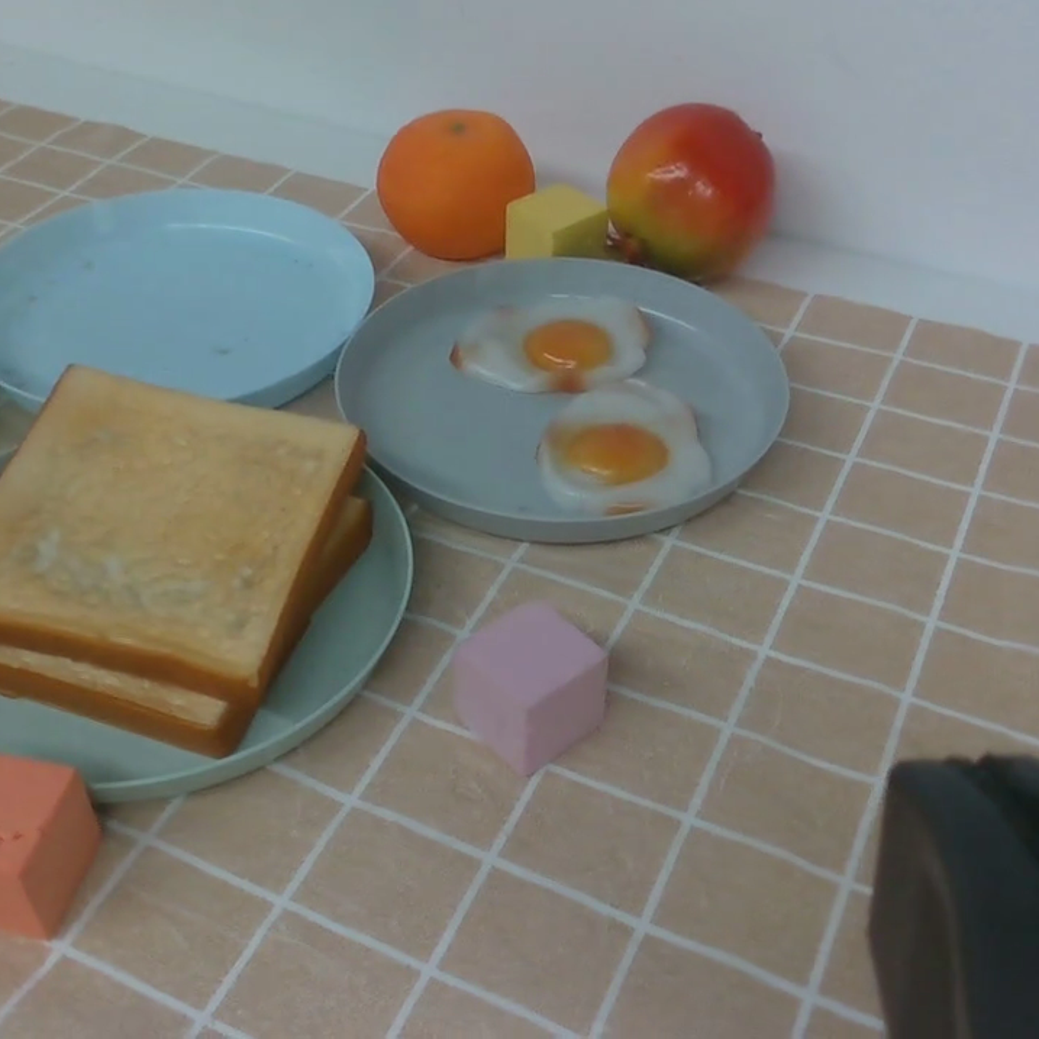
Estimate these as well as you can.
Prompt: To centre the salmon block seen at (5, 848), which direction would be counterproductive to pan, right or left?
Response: right

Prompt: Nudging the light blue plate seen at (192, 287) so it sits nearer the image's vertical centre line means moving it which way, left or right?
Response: right

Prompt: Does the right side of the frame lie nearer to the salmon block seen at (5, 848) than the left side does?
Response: no

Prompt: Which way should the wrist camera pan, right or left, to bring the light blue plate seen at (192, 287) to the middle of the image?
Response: left

